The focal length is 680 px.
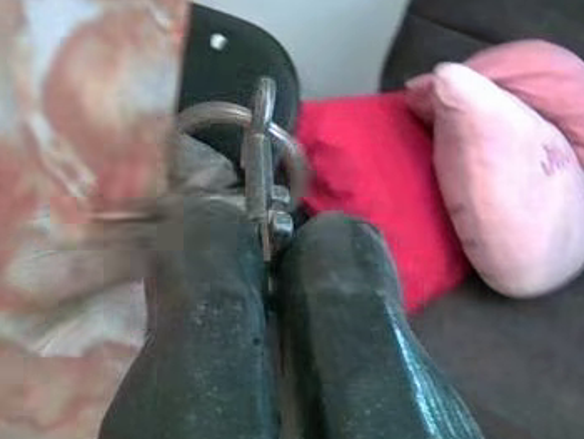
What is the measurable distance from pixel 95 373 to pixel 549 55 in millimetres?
964

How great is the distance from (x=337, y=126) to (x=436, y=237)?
20.8 cm

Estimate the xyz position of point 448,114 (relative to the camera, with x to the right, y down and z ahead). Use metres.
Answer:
(0.212, -0.144, 0.962)

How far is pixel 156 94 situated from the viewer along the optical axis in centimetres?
29.1

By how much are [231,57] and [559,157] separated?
49.4cm

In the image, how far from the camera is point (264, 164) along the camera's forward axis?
11.7 centimetres

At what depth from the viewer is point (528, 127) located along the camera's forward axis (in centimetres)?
98.5

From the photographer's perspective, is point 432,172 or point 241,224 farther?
point 432,172

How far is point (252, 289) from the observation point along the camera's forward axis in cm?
7.9

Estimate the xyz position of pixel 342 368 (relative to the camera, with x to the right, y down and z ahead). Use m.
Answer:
(0.005, 0.014, 0.064)

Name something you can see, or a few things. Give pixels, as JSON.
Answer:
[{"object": "metal key ring", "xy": [244, 149]}]

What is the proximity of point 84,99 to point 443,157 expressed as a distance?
31.22 inches

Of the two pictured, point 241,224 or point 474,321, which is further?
point 474,321

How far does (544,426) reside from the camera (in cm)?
92.5

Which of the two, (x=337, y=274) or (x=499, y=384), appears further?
(x=499, y=384)

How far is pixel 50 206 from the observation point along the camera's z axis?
0.25 meters

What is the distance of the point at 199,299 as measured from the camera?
72 millimetres

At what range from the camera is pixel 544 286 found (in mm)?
1002
